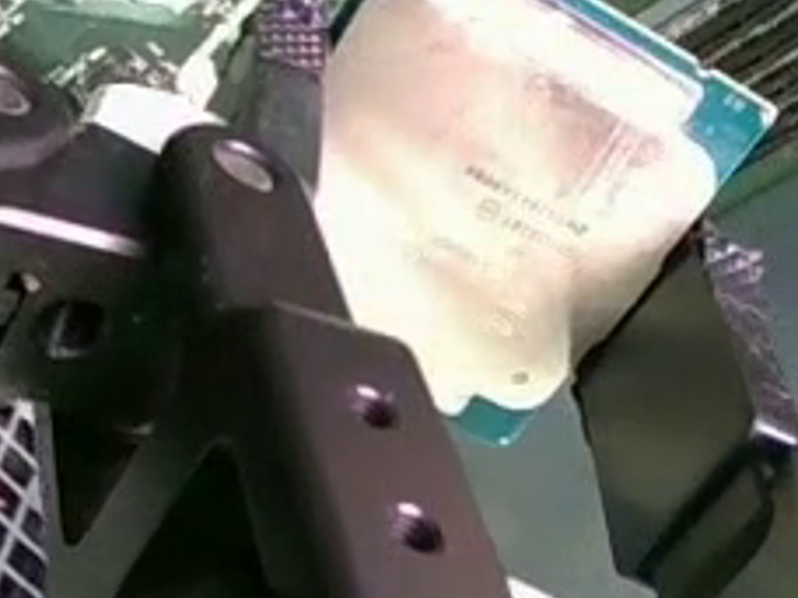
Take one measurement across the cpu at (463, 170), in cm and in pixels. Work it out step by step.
Real size ≈ 4.1 cm
Edge pixels: (322, 84), (644, 282)
Size in pixels = √((644 - 322)² + (282 - 84)²) = 378 px
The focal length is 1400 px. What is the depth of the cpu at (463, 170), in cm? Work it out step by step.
Depth = focal length × real size / size in pixels = 1400 × 4.1 / 378 = 15.2 cm
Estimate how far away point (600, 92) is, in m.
0.139
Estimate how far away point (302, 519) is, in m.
0.077
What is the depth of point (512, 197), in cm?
14.5
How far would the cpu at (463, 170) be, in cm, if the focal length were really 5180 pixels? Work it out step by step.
Depth = focal length × real size / size in pixels = 5180 × 4.1 / 378 = 56.2 cm
